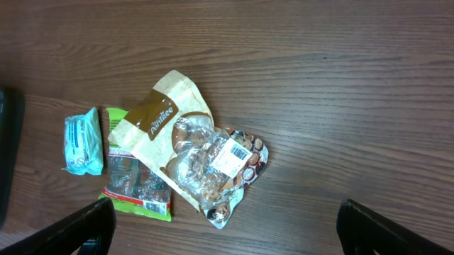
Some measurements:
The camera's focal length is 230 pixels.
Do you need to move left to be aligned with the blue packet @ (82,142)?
yes

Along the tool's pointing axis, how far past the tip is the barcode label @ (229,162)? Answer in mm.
211 mm

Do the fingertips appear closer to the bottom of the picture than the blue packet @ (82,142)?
yes

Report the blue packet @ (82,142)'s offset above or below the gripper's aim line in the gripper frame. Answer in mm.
128 mm down

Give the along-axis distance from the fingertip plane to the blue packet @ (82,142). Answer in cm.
29.4 cm

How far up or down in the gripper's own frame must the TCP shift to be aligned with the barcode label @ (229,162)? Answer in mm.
115 mm down

